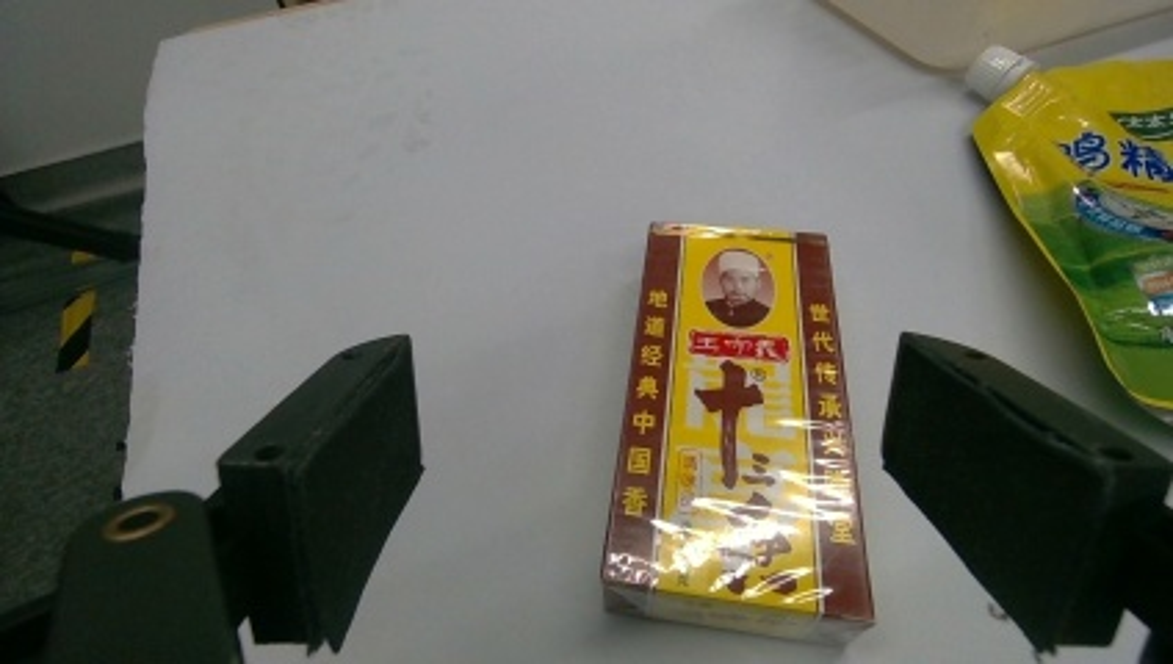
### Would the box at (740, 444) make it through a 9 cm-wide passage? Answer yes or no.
yes

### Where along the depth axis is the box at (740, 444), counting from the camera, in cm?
Close to 15 cm.

